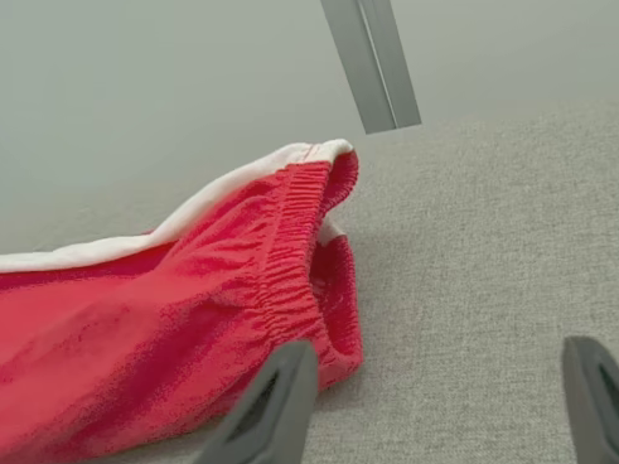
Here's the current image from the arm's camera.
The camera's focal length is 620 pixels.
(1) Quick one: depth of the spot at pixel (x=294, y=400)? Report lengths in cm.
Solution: Around 9.4 centimetres
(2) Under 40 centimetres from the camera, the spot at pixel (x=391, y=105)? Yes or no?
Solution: No
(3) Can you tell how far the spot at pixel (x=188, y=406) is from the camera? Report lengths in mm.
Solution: Around 214 millimetres
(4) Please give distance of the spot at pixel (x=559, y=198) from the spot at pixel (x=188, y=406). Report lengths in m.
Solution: Around 0.181 metres
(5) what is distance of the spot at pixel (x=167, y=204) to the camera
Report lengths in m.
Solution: Around 0.439 metres
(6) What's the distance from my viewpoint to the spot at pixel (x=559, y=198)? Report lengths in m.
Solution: Around 0.273 metres
